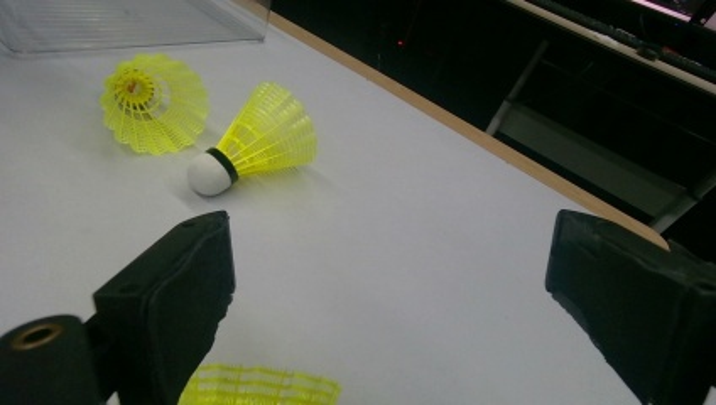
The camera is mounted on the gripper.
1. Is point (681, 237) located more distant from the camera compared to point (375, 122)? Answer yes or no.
Yes
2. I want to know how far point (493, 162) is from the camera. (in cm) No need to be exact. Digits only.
40
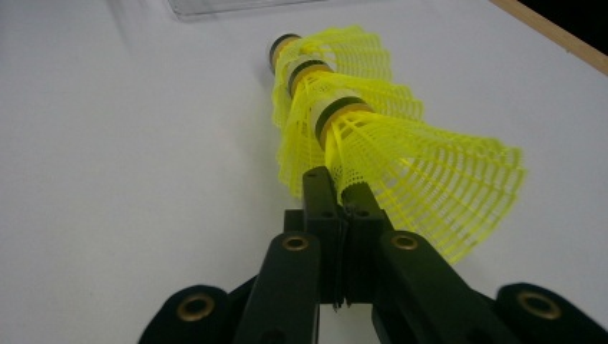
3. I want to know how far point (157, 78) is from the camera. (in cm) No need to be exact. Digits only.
19
